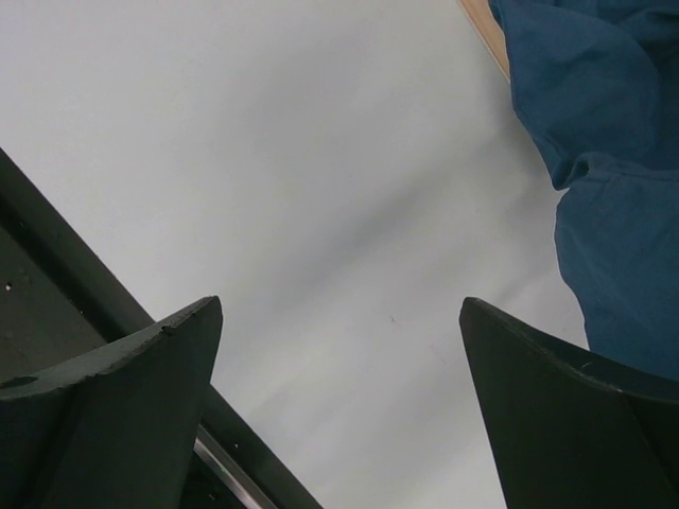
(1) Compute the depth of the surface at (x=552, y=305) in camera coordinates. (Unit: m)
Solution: 0.393 meters
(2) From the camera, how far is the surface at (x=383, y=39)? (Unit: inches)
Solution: 14.1 inches
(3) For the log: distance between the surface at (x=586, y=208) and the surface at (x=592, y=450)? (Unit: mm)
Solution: 190 millimeters
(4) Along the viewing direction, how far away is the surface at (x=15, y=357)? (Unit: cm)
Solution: 35.4 centimeters
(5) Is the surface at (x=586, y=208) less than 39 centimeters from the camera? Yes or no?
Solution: yes
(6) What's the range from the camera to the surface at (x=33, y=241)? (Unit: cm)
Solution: 35.6 centimeters
